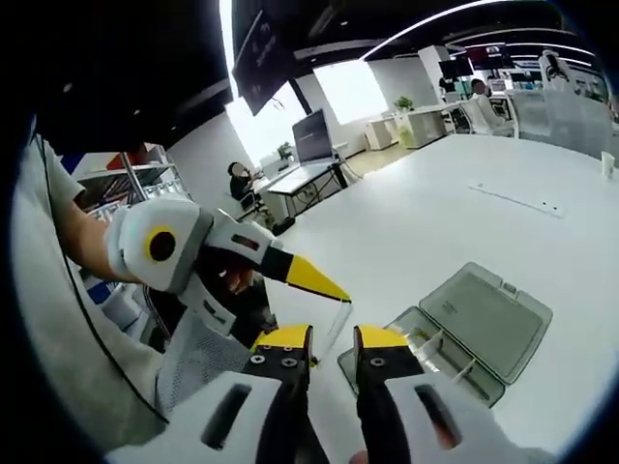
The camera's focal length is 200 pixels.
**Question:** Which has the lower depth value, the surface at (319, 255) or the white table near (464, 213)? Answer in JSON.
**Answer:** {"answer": "white table near (464, 213)"}

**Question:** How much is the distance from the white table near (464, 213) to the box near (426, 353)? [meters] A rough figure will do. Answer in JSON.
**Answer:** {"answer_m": 0.33}

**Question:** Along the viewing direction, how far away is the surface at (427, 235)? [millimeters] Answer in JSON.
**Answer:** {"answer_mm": 382}

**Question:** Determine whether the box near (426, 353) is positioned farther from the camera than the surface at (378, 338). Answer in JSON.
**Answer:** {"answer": true}

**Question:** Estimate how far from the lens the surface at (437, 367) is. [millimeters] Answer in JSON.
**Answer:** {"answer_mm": 177}

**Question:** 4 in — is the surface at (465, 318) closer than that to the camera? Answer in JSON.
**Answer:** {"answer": false}

